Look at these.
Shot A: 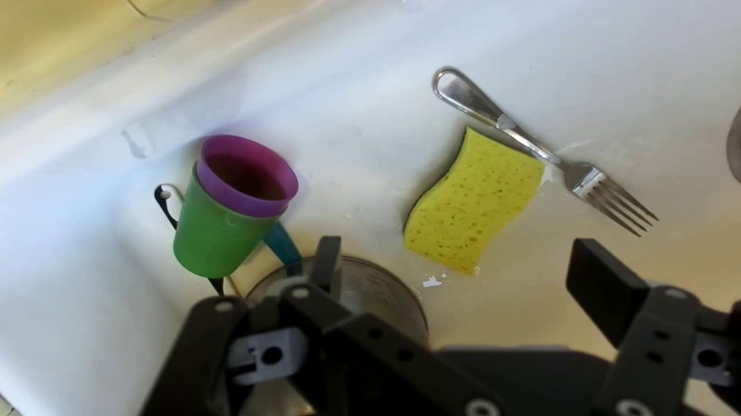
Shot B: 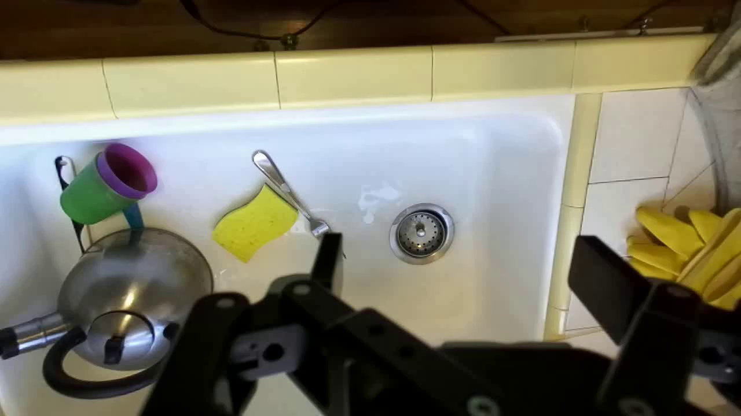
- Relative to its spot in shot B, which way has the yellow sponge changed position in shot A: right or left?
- Right
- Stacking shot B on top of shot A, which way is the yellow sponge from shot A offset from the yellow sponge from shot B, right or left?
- Right
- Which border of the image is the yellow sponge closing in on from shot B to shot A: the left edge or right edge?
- Right edge
